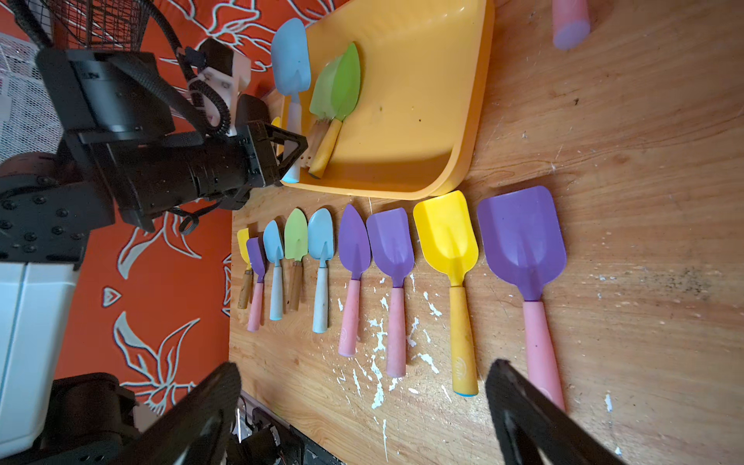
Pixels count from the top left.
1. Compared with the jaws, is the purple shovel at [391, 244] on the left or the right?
right
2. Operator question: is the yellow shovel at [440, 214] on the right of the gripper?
yes
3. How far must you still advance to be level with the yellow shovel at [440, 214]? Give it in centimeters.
approx. 22.8 centimeters
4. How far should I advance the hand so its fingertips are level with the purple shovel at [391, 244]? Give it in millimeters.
approx. 258 millimeters
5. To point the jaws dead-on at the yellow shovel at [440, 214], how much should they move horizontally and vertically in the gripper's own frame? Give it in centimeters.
right 9.0 centimeters and down 4.0 centimeters
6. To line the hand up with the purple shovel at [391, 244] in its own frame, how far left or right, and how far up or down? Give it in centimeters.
right 3.6 centimeters and down 9.8 centimeters
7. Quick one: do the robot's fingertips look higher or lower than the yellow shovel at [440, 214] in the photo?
lower
